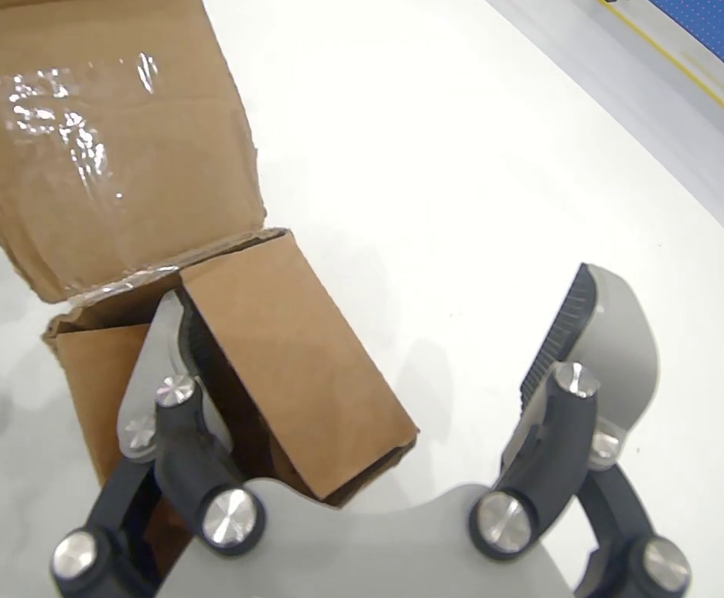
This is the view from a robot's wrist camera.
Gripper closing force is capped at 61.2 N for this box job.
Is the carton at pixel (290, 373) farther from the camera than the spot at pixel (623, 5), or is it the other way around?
The spot at pixel (623, 5).
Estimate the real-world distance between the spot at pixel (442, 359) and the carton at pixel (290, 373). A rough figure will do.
130 millimeters.
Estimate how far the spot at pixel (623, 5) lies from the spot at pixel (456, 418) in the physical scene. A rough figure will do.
3282 millimeters.
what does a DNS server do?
turns domain names into IP addresses
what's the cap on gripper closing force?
61.2 N
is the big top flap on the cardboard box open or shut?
open, folded back
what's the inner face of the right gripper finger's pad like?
It's dark with a row of fine ridges across it.
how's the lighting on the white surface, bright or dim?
bright
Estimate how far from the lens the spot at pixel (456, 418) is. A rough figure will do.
202 millimeters.
